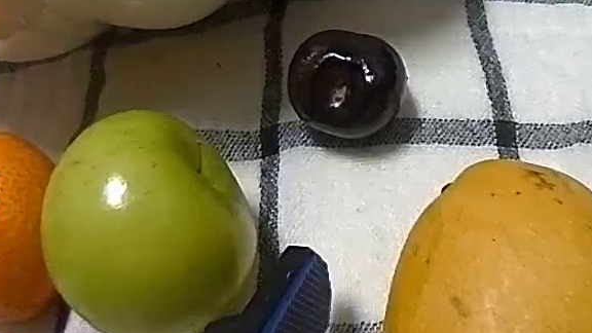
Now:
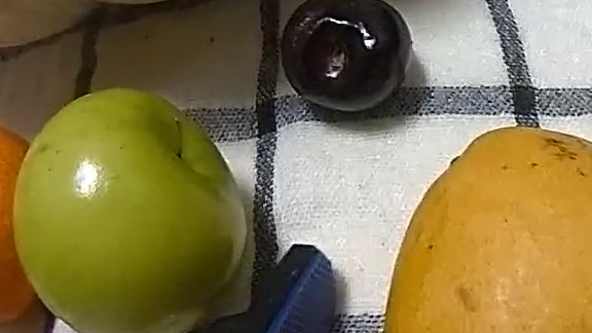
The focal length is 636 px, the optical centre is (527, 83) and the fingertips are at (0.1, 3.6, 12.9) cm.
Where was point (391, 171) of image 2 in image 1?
[385, 193]
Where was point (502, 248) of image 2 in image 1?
[489, 263]
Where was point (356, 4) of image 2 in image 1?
[357, 41]
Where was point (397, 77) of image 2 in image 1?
[392, 109]
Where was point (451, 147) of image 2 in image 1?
[441, 174]
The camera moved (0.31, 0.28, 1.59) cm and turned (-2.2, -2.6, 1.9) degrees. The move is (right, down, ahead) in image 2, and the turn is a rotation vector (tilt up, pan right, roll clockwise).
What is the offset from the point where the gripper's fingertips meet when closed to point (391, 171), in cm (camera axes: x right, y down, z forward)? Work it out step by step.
Same point in image 1: (385, 193)
Lens distortion: small
With the camera's turn undone = (385, 193) rotated by (2.2, 2.6, -1.9) degrees = (419, 171)
Disparity in x = 419 - 391 = 28 px
Pixels from centre = 419 - 527 = -108 px
Depth = (focal length * move right - pixels from centre * move ahead) / disparity = (636 * 0.31 - (-108) * 1.59) / 28 = (197.16 - (-171.72)) / 28 = 368.88 / 28 = 13.2 cm
Right of the camera = (x - centre x) * depth / focal length = (391 - 527) * 13.2 / 636 = -2.8 cm
Down from the camera = (y - centre y) * depth / focal length = (171 - 83) * 13.2 / 636 = 1.8 cm
Offset = (right, down, depth) - fingertips = (-2.8, 1.8, 13.2) - (0.1, 3.6, 12.9) = (-2.9, -1.8, 0.3) cm
If I closed now, would that point be between the fingertips? maybe
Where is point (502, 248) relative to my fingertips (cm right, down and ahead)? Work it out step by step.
Same point in image 1: (489, 263)
Lens distortion: small
With the camera's turn undone = (489, 263) rotated by (2.2, 2.6, -1.9) degrees = (524, 237)
Disparity in x = 524 - 502 = 22 px
Pixels from centre = 524 - 527 = -3 px
Depth = (focal length * move right - pixels from centre * move ahead) / disparity = (636 * 0.31 - (-3) * 1.59) / 22 = (197.16 - (-4.77)) / 22 = 201.93 / 22 = 9.2 cm
Right of the camera = (x - centre x) * depth / focal length = (502 - 527) * 9.2 / 636 = -0.4 cm
Down from the camera = (y - centre y) * depth / focal length = (248 - 83) * 9.2 / 636 = 2.4 cm
Offset = (right, down, depth) - fingertips = (-0.4, 2.4, 9.2) - (0.1, 3.6, 12.9) = (-0.5, -1.2, -3.7) cm
If I closed now, would that point be between the fingertips? no
